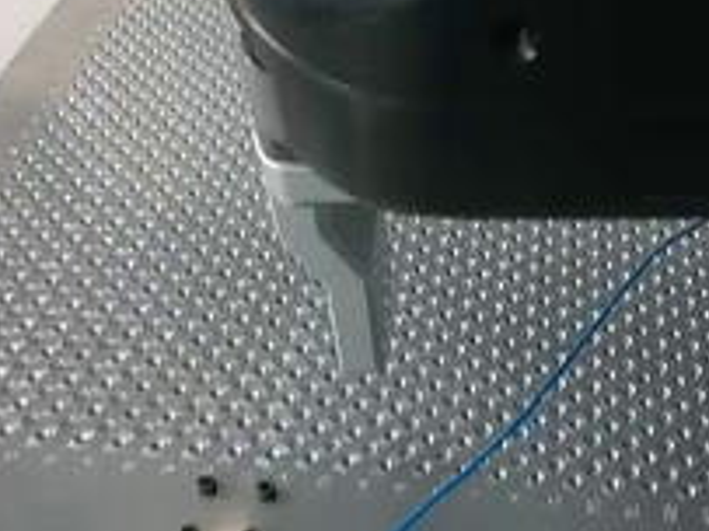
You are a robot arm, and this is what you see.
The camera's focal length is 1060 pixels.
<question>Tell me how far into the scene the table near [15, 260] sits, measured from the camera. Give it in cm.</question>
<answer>69.0 centimetres</answer>
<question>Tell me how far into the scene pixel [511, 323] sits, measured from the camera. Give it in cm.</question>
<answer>63.5 centimetres</answer>
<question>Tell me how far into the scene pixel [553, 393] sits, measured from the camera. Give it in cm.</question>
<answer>58.8 centimetres</answer>
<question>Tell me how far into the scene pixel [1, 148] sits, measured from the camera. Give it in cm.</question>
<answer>78.5 centimetres</answer>
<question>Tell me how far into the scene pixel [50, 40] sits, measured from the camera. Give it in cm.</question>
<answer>90.2 centimetres</answer>
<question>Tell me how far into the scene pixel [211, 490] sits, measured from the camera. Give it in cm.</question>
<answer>54.4 centimetres</answer>
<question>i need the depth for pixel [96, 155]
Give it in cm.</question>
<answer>77.6 centimetres</answer>
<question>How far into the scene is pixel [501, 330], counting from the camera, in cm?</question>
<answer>63.0 centimetres</answer>
